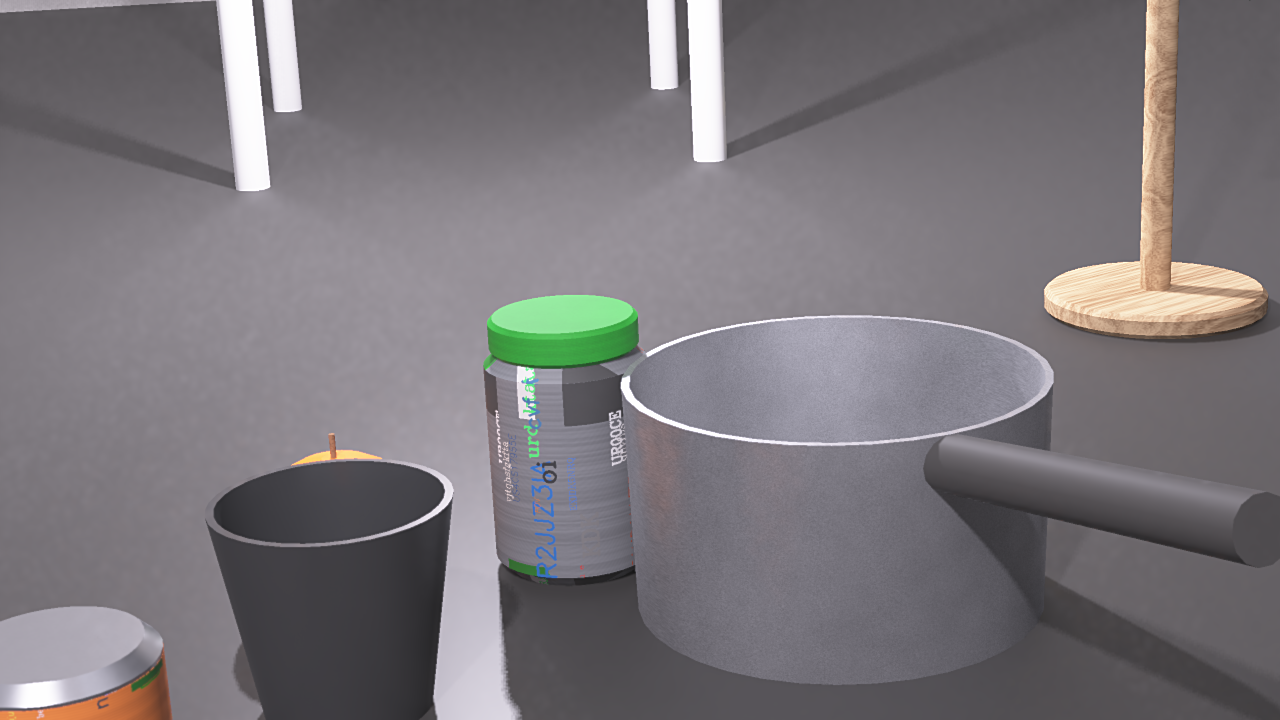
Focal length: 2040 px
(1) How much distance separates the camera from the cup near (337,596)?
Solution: About 704 mm.
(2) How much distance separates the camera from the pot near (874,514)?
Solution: About 736 mm.
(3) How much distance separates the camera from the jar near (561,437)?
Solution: About 833 mm.
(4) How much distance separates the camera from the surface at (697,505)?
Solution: About 759 mm.
